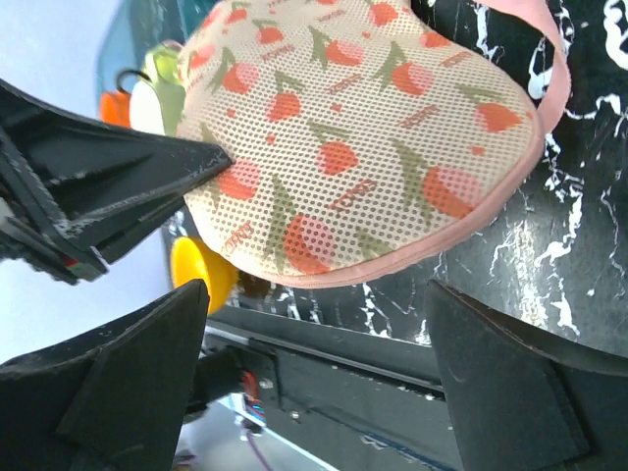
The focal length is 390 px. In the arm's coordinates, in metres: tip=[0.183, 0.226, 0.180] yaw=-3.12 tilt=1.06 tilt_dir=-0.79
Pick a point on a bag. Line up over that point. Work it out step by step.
Bag: pixel (378, 141)
Spot straight below the gripper: (347, 280)
Error right in the image ≈ -0.014 m (measured in the arm's xy plane; from this camera angle, the point appears right of the landing spot)
Error up in the image ≈ 0.058 m
Image right, in the arm's axes = (cos(yaw), sin(yaw)) = (cos(-3.12), sin(-3.12)) = (-1.000, -0.022)
Image up, in the arm's axes = (-sin(yaw), cos(yaw)) = (0.022, -1.000)
Move = error right × image right + error up × image up = -0.014 × (-1.000, -0.022) + 0.058 × (0.022, -1.000) = (0.015, -0.058) m
Goal = tip + move = (0.183, 0.226) + (0.015, -0.058) = (0.198, 0.168) m
Distance to move = √(0.015² + (-0.058)²) = 0.060 m
Lined up before the move (within 0.02 m)? 0.060 ≥ 0.02, so no
